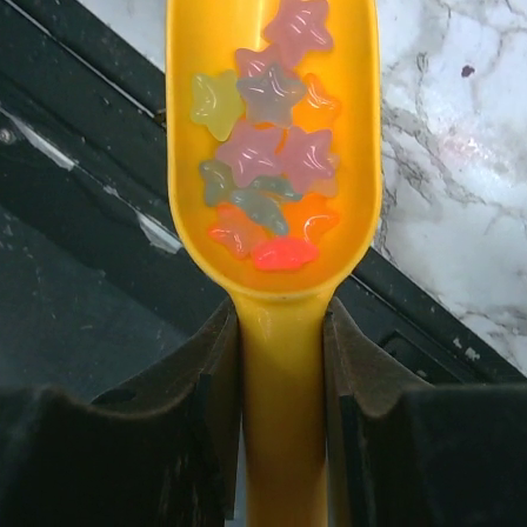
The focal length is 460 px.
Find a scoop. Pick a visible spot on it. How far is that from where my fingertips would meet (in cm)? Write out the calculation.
Where the fingertips would meet: pixel (287, 308), depth ≈ 14.9 cm
Scoop: pixel (222, 4), depth ≈ 13.4 cm
Ahead = object depth - fingertip depth = 13.4 - 14.9 = -1.5 cm
Right of the fingertips ≈ -1.8 cm
Down from the fingertips ≈ -9.1 cm
Total distance = sqrt(ahead^2 + right^2 + down^2) = sqrt((-1.5)^2 + (-1.8)^2 + (-9.1)^2) = 9.4 cm
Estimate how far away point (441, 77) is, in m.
0.326
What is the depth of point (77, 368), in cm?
38.4
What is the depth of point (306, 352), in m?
0.125
